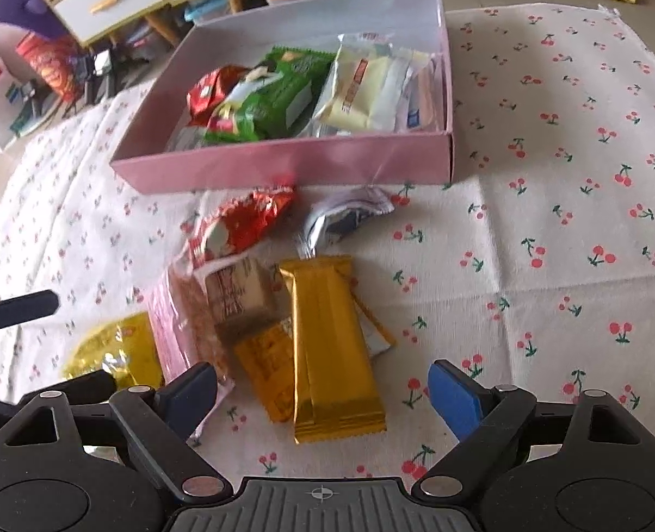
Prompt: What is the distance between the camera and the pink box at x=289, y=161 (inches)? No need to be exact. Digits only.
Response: 10

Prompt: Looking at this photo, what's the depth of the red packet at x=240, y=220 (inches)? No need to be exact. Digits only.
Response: 10

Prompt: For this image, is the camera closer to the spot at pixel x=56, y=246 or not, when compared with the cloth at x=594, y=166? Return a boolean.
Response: False

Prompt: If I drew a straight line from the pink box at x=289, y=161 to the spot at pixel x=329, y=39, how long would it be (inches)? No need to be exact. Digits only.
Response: 7

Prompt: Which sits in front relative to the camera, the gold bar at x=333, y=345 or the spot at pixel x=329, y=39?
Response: gold bar at x=333, y=345

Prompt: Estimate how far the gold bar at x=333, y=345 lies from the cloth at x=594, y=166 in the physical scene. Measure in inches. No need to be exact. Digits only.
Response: 8

